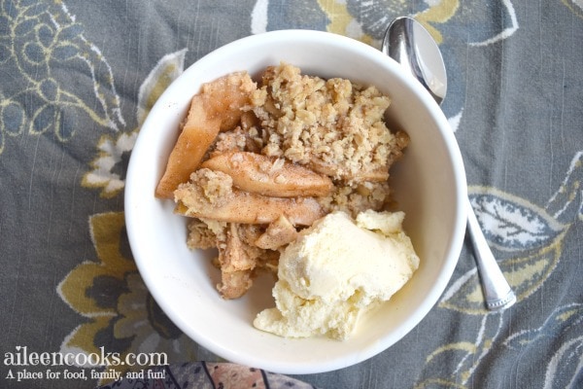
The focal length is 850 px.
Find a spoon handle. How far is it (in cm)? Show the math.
Pixel: (488, 267)
Endpoints: (466, 200), (503, 308)
Size in the image = √((503 - 466)² + (308 - 200)²) = 114 px
Real size ≈ 6.0 cm
Distance = focal length × real size / size in the image = 850 × 6.0 / 114 = 44.7 cm
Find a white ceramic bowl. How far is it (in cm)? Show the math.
Pixel: (411, 185)
Endpoints: (152, 290), (446, 126)
Size in the image = √((446 - 152)² + (290 - 126)²) = 337 px
Real size ≈ 15.3 cm
Distance = focal length × real size / size in the image = 850 × 15.3 / 337 = 38.6 cm
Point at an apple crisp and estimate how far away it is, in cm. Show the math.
Pixel: (276, 164)
Endpoints: (185, 215), (389, 100)
Size in the image = √((389 - 185)² + (215 - 100)²) = 234 px
Real size ≈ 10.7 cm
Distance = focal length × real size / size in the image = 850 × 10.7 / 234 = 38.9 cm
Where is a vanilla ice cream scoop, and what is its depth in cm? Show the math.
Pixel: (339, 273)
Endpoints: (257, 328), (403, 217)
Size in the image = √((403 - 257)² + (328 - 217)²) = 183 px
Real size ≈ 8.2 cm
Distance = focal length × real size / size in the image = 850 × 8.2 / 183 = 38.1 cm
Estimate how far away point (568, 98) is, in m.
0.45
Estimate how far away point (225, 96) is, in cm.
38.8
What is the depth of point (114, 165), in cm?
45.0
